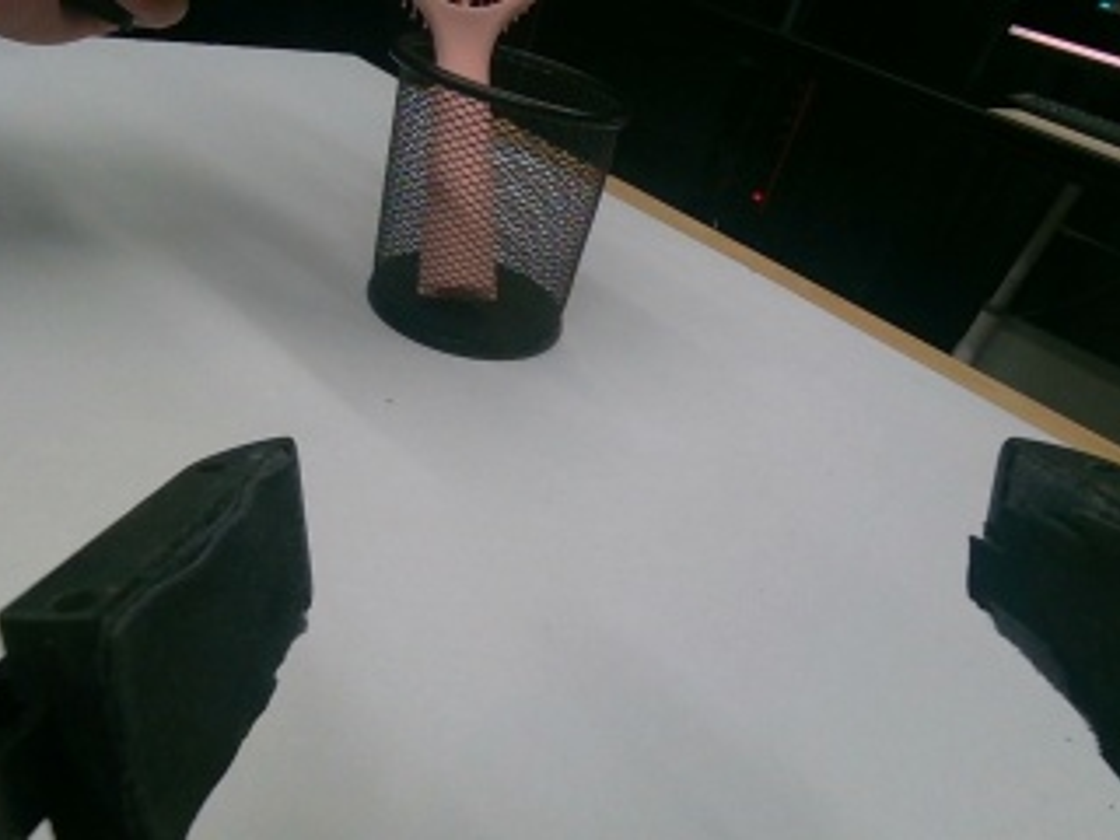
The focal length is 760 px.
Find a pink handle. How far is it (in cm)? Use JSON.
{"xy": [453, 211], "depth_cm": 26.7}
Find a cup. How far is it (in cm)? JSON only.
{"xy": [523, 194], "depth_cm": 26.3}
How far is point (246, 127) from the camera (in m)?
0.43
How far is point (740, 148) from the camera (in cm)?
170.1
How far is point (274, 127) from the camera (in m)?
0.45
